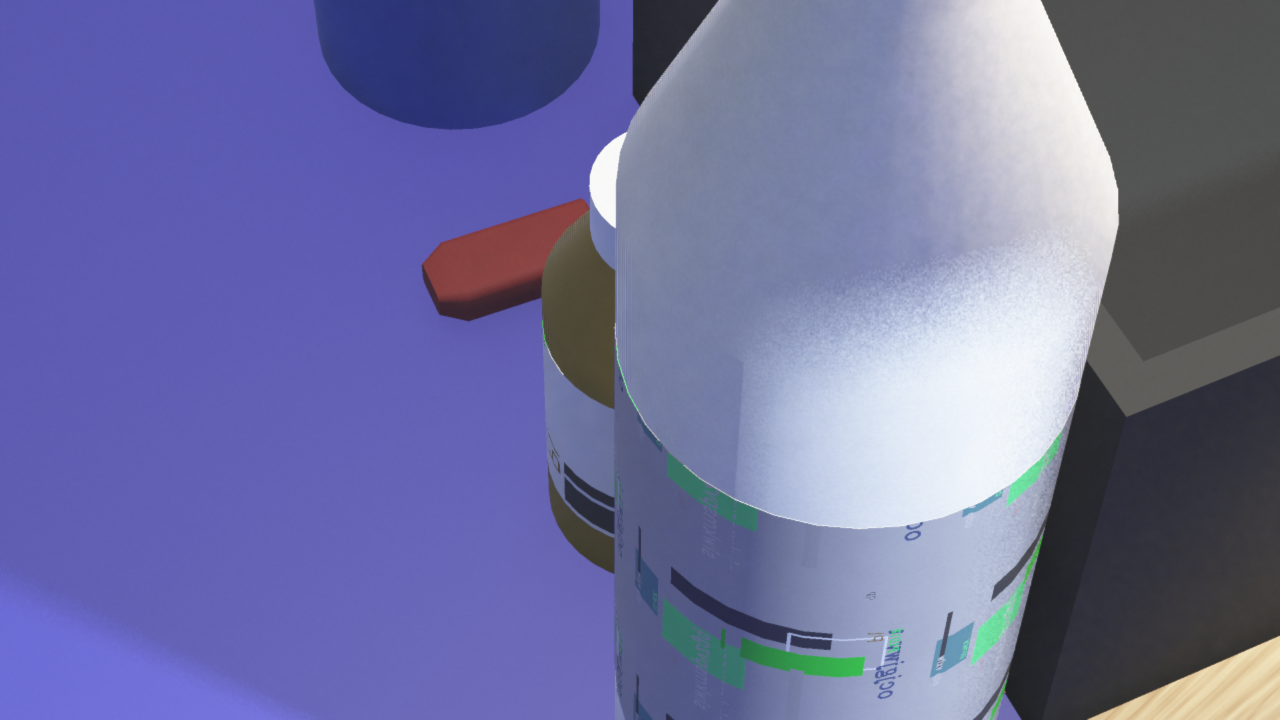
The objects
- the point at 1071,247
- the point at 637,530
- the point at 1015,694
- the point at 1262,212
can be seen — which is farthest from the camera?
the point at 1262,212

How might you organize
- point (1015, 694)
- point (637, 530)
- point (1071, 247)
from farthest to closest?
point (1015, 694)
point (637, 530)
point (1071, 247)

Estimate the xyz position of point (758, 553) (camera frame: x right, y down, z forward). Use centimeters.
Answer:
(1.9, 3.1, 41.3)

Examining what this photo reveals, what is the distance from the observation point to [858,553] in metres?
0.41

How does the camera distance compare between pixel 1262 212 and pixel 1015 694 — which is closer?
pixel 1015 694

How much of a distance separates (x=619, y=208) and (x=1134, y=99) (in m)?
0.29

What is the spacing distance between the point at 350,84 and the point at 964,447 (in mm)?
299

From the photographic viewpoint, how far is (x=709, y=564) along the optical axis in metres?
0.42

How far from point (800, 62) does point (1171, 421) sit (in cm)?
14.0

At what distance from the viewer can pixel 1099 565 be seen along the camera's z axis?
1.619 feet

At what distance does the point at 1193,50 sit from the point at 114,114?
0.890 feet

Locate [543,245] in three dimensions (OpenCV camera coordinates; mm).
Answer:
(-23, -27, 611)

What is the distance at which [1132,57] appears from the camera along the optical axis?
0.66 m

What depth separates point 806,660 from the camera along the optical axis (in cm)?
43.6

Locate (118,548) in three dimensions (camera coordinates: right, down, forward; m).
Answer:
(-0.115, 0.041, 0.574)

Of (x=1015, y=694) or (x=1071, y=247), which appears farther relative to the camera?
(x=1015, y=694)

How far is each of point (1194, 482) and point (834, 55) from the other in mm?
168

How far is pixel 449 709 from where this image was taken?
551 mm

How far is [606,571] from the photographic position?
1.876 feet

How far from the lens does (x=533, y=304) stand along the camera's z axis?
0.61 meters

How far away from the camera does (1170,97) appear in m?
0.65

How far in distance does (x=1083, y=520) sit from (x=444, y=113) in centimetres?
22.4
